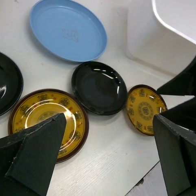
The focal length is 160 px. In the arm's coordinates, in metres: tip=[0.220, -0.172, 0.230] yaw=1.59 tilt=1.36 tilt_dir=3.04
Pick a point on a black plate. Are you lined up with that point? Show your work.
Black plate: pixel (98, 87)
Going straight down, the gripper lands at: (59, 148)
Gap right in the image ≈ 0.074 m
Gap up in the image ≈ 0.156 m
Image right, in the arm's axes = (cos(yaw), sin(yaw)) = (cos(1.59), sin(1.59)) = (-0.019, 1.000)
Image up, in the arm's axes = (-sin(yaw), cos(yaw)) = (-1.000, -0.019)
Move = gap right * image right + gap up * image up = 0.074 * (-0.019, 1.000) + 0.156 * (-1.000, -0.019) = (-0.157, 0.071) m
New position = tip + move = (0.220, -0.172) + (-0.157, 0.071) = (0.063, -0.101) m
Distance to move = sqrt((-0.157)^2 + 0.071^2) = 0.172 m
Lined up (within 0.02 m)? 0.172 >= 0.02, so no
